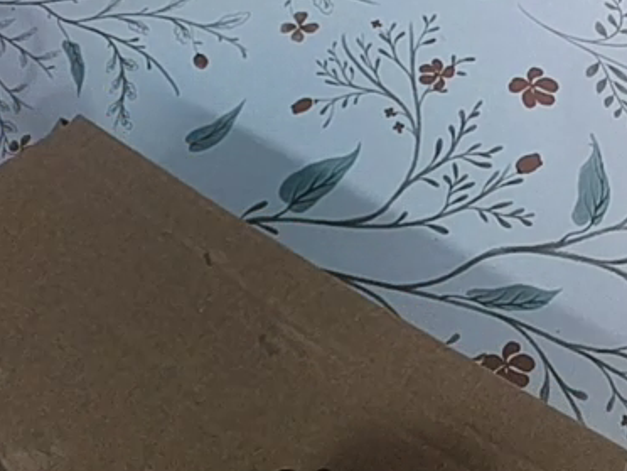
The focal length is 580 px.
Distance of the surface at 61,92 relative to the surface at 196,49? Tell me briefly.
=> The distance is about 6.7 centimetres.
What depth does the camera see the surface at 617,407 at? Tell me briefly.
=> Maybe 15.5 centimetres.
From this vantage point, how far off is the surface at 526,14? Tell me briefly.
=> About 19.7 centimetres from the camera.
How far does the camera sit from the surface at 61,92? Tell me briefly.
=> About 23.4 centimetres from the camera.
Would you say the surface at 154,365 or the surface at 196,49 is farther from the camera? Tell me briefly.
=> The surface at 196,49 is more distant.
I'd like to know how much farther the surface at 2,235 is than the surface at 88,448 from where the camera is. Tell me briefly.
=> About 2.7 centimetres further away.
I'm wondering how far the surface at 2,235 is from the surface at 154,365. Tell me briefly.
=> That's roughly 5.3 centimetres.
